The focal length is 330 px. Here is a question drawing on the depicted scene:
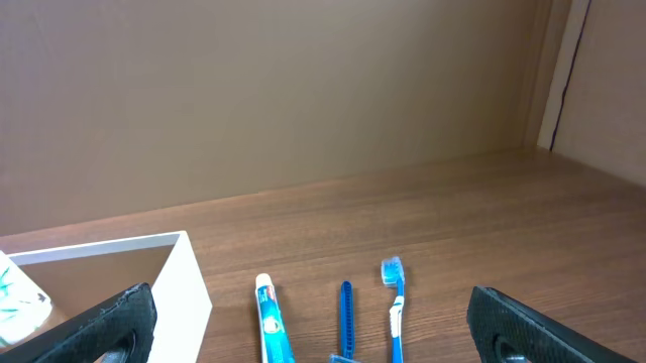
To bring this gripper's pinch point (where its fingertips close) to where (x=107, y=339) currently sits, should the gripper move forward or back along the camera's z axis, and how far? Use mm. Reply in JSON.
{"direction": "back", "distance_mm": 22}

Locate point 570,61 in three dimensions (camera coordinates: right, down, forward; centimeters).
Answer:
(46.5, -22.2, 60.1)

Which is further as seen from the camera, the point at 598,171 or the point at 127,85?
the point at 598,171

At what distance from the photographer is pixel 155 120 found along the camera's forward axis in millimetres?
542

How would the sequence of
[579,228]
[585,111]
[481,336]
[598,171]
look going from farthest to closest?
[585,111] > [598,171] > [579,228] > [481,336]

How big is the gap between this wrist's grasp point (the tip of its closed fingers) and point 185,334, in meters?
0.25

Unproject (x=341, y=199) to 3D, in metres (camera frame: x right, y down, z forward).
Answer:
(0.038, 0.032, 0.567)

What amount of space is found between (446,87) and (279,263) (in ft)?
1.46

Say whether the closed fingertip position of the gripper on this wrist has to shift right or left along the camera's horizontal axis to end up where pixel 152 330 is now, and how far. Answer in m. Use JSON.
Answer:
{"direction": "left", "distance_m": 0.048}

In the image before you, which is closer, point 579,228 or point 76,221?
point 579,228

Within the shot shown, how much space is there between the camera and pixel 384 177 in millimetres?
626

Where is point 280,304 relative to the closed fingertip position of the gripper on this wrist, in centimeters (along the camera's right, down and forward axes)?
(-4.3, 10.1, 26.3)

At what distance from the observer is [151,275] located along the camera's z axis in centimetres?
32.4

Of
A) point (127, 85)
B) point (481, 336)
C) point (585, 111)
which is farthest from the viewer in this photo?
point (585, 111)

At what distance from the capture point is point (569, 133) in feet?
2.05

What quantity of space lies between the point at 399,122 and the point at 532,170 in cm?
25.1

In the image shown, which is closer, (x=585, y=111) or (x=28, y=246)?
(x=28, y=246)

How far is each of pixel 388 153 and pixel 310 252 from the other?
29.5 centimetres

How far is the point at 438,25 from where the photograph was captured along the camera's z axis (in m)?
0.56

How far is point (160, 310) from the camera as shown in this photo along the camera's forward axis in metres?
0.25

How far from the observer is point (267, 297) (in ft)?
1.11

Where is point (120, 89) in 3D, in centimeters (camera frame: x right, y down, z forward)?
(-31.4, -14.4, 51.2)

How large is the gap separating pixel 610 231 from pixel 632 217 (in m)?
0.06

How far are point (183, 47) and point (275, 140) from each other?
0.21 m

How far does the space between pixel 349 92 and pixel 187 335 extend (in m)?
0.45

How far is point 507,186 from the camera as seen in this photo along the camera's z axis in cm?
54.2

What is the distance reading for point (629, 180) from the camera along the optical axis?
512 millimetres
